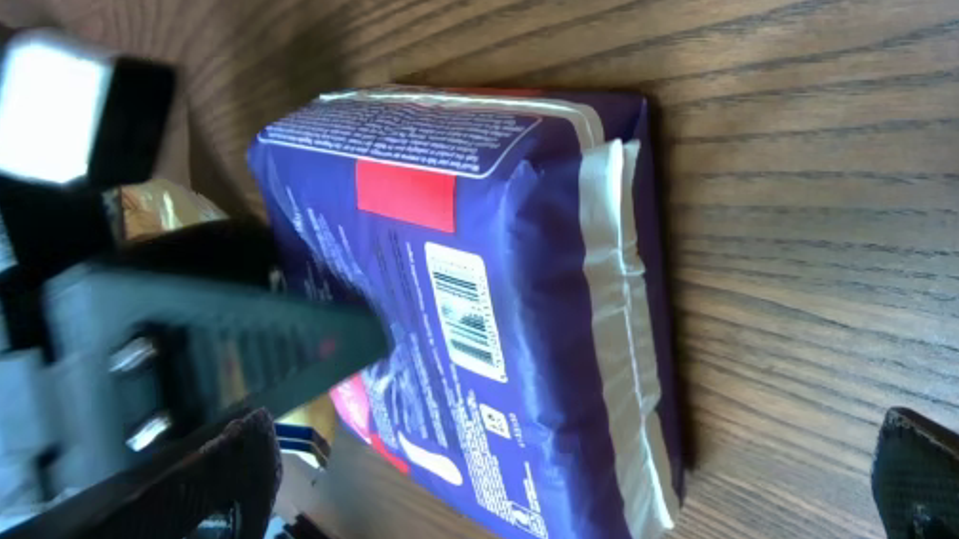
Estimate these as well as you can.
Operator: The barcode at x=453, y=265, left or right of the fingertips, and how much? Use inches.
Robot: Left by 1.1 in.
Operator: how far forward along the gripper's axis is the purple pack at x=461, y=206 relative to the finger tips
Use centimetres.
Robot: ~5.1 cm.
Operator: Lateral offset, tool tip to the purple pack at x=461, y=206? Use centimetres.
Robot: Left by 2.4 cm.
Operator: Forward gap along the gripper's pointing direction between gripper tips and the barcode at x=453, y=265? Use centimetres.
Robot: ~5.3 cm.
